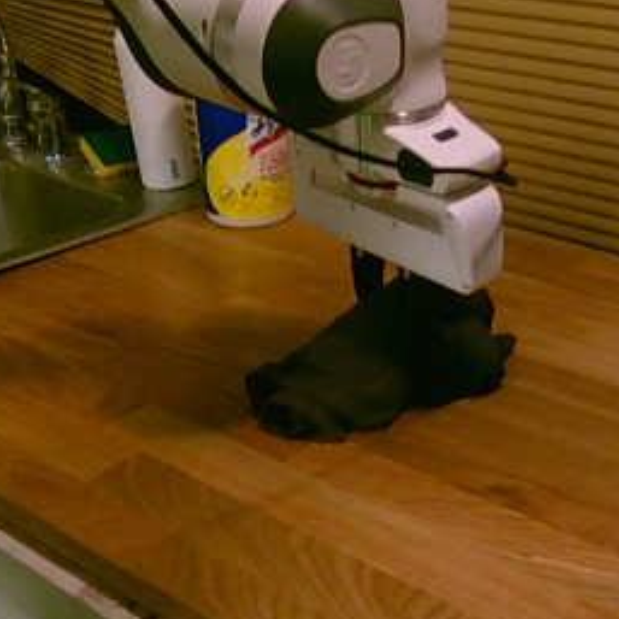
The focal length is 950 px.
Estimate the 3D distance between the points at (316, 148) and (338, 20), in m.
0.190
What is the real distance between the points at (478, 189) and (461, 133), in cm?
4.1
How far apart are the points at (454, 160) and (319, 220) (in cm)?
16.8
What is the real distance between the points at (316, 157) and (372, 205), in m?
0.062
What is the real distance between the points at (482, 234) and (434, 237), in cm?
3.9
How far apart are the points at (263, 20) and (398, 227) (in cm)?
19.9
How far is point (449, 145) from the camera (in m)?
0.647
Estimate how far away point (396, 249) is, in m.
0.715
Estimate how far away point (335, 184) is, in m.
0.736
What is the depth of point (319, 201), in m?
0.756
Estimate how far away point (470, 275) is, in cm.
66.9
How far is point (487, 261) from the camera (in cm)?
67.3
